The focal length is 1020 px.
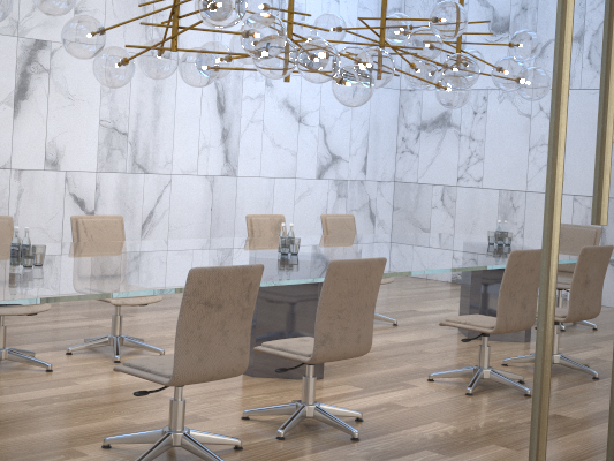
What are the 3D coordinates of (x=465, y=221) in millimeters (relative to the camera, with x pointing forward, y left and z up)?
(13243, -2031, 118)

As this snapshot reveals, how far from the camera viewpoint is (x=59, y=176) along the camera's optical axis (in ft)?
32.5

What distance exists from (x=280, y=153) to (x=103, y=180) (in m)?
2.64

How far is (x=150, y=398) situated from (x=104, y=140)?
4565 mm

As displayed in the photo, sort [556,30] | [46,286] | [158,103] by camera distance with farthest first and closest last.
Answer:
[158,103] > [46,286] > [556,30]

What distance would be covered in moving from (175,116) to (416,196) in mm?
4086

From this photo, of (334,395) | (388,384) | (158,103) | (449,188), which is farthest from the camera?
(449,188)

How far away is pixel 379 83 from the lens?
697 cm

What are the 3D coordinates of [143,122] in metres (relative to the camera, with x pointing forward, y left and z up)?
(10.64, 1.72, 1.13)

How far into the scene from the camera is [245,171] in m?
11.8

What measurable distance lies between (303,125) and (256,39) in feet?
21.7

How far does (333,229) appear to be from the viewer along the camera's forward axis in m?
9.72

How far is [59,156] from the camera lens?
9.89 metres

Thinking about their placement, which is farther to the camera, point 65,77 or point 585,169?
point 585,169

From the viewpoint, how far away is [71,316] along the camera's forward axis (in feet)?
29.5

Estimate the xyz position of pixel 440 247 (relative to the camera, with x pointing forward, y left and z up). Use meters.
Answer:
(8.69, -1.12, -0.14)

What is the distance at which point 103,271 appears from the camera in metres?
5.64

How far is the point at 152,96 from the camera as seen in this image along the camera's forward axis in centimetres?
1069

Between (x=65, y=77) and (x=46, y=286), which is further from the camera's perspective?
(x=65, y=77)

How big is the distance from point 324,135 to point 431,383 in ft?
19.7

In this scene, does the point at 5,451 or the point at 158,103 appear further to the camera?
the point at 158,103

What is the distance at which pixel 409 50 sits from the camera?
8092 millimetres

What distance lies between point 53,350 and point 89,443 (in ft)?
7.67
